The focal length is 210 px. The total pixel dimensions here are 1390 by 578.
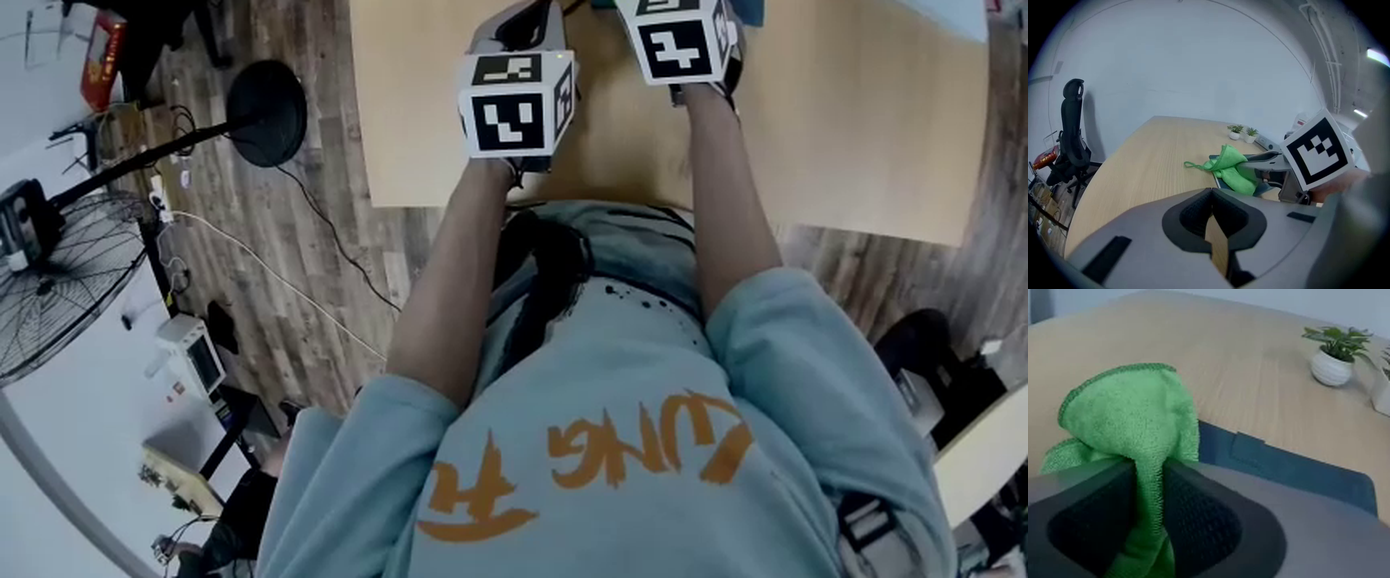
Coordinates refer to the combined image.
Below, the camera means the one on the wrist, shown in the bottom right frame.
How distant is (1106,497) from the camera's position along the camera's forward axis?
0.082m

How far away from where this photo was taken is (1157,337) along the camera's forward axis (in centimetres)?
33.0

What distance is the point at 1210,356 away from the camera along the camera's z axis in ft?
1.011

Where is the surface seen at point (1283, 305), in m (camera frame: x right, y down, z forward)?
(0.274, -0.405, 0.632)

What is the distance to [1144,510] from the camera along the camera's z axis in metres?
0.113

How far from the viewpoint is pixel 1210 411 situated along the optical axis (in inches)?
8.82

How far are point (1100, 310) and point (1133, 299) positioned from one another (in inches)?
5.98

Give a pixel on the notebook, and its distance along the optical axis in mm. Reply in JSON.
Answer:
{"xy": [1297, 467], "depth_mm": 167}

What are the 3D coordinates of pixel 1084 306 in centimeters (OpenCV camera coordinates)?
(-65.4, -65.0, 84.7)

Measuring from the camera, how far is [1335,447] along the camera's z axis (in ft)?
0.720

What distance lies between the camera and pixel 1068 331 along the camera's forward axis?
0.290 metres

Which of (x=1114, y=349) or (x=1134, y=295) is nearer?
(x=1114, y=349)

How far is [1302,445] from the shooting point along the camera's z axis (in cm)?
21.4

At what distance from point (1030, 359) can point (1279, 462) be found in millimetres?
321

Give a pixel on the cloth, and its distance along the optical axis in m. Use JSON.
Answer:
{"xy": [1136, 423], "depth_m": 0.107}

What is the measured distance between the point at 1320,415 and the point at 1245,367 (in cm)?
11.9

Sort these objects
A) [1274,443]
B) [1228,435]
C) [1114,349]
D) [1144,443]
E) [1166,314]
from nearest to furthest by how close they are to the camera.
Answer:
[1144,443]
[1228,435]
[1274,443]
[1114,349]
[1166,314]

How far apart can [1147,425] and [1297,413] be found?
0.191 metres

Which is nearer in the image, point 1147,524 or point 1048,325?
point 1147,524
